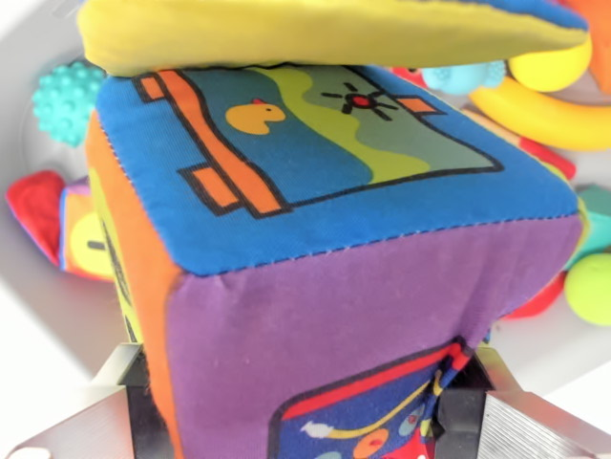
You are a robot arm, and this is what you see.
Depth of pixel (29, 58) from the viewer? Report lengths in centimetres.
38.3 centimetres
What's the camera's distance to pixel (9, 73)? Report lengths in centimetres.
38.3 centimetres
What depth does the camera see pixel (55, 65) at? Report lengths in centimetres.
41.0 centimetres
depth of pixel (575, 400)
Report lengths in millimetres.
510 millimetres
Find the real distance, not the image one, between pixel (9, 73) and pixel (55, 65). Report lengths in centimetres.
3.8 centimetres
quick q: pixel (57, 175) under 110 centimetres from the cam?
yes
